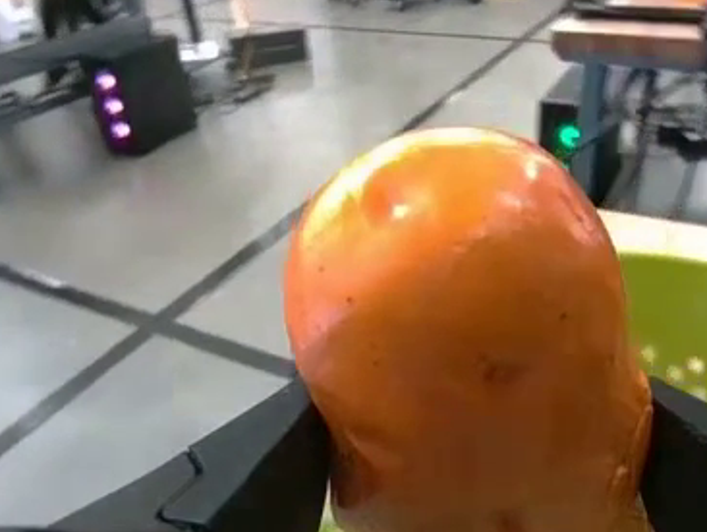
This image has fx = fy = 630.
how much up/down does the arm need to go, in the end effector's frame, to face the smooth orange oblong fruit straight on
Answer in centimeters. 2.0 cm up
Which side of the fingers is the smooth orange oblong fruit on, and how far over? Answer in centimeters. 0.4 cm to the left
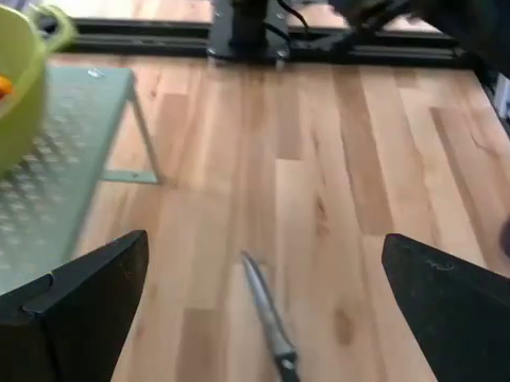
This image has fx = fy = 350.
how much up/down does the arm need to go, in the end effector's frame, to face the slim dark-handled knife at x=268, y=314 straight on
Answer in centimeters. 16.4 cm down
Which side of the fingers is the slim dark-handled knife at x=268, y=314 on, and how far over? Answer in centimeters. 2.1 cm to the right
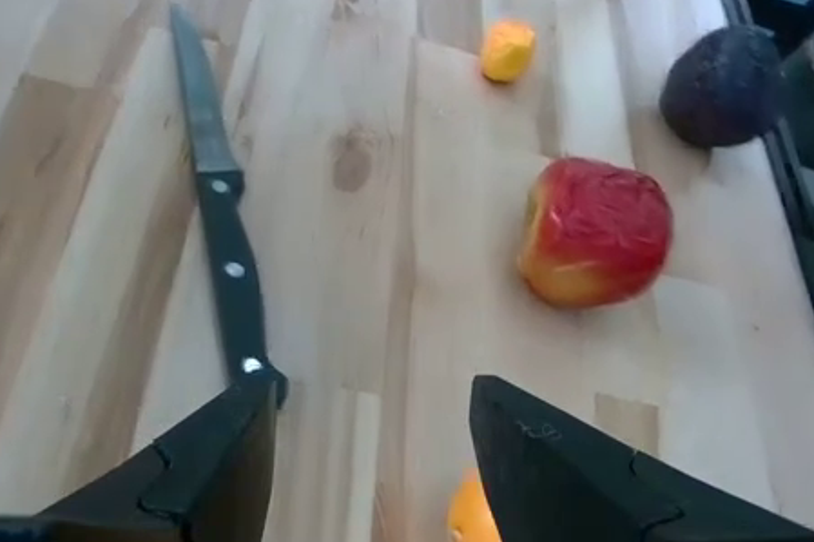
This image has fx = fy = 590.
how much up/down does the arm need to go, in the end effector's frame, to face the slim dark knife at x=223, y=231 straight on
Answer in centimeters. 0.3 cm up
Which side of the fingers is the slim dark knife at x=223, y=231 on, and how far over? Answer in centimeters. 5.0 cm to the left
